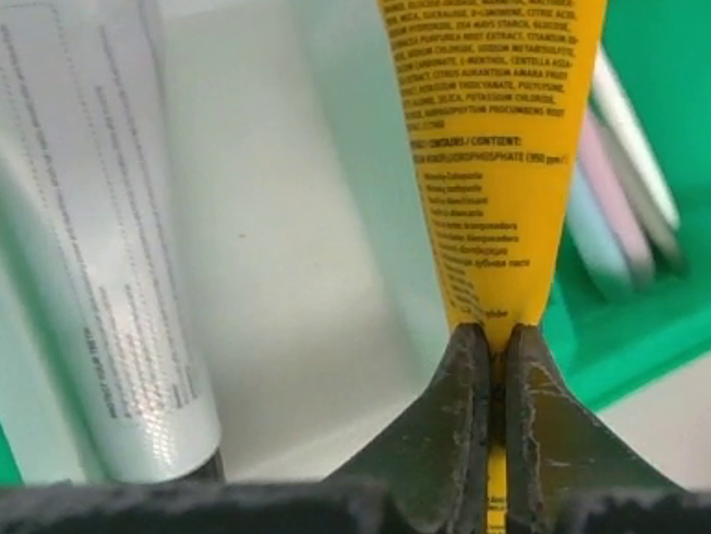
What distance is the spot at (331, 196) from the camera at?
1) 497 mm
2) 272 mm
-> 2
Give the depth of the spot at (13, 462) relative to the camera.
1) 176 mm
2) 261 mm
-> 1
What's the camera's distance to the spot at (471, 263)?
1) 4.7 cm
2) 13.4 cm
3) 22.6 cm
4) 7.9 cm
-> 2
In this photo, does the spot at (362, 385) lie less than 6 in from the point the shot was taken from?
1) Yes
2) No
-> 2
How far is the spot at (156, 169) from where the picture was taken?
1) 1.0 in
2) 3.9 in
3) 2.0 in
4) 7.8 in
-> 4
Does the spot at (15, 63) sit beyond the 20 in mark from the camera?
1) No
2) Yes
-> 1
